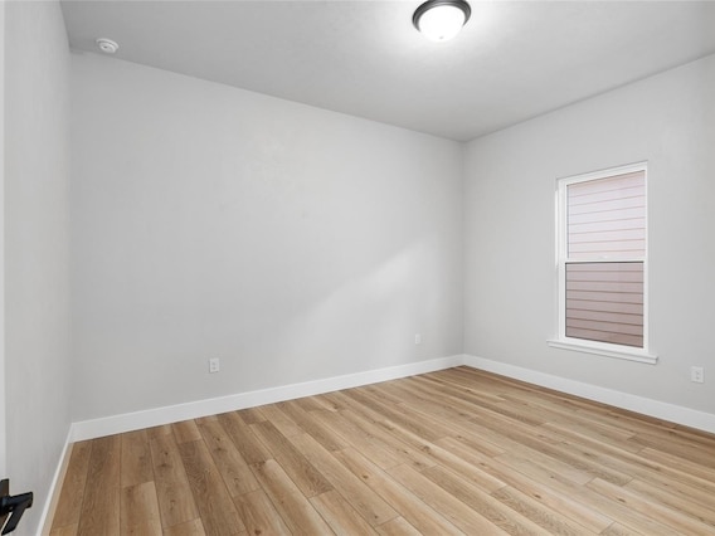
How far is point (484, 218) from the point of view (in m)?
4.85

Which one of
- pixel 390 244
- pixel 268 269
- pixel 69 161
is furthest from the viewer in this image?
pixel 390 244

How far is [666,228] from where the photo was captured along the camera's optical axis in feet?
10.6

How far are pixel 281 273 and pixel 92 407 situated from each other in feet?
5.83

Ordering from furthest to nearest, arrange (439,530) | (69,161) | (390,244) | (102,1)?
(390,244) → (69,161) → (102,1) → (439,530)

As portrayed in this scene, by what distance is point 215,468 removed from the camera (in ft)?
8.16

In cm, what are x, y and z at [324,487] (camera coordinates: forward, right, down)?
(226, -19, 126)

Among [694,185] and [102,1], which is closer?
[102,1]

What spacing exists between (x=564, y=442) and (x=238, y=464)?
2.28 metres

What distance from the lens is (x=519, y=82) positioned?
344cm

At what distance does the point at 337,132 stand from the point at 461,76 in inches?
53.7

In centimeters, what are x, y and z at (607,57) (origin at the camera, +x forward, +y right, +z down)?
(302, 194, -164)

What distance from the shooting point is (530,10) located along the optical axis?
2483mm

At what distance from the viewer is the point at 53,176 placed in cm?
216

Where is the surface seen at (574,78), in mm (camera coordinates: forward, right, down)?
(3356, 1874, -1634)

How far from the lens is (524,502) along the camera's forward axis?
210 centimetres

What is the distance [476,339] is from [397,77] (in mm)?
3210

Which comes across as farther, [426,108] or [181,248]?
[426,108]

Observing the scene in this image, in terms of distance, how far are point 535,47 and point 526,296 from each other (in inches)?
98.4

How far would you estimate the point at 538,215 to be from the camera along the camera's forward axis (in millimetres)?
4231

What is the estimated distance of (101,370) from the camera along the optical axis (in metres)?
2.99

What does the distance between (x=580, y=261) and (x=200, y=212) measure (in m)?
3.67

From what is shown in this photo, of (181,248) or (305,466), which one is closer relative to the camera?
(305,466)
